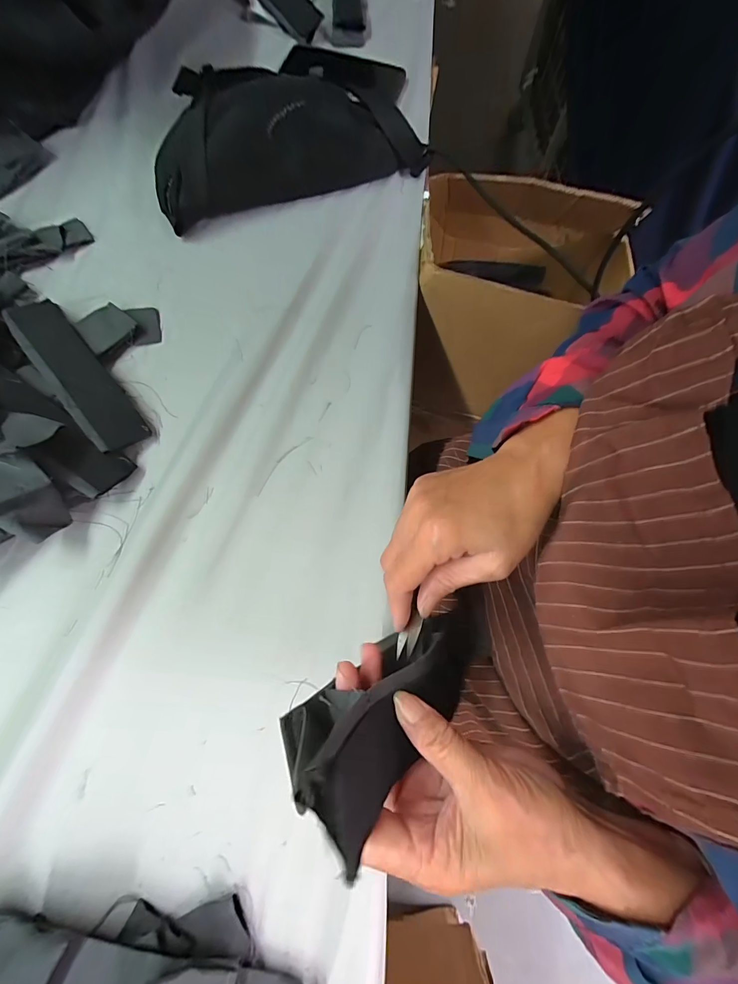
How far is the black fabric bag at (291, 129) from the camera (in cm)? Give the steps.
Edges: (157, 197), (415, 132)
True size ~ 29.3 cm
Size in pixels = sqrt((415 - 157)**2 + (197 - 132)**2) = 266 px
Focal length ~ 370 px
Depth = focal length * true size / size in pixels = 370 * 29.3 / 266 = 40.8 cm
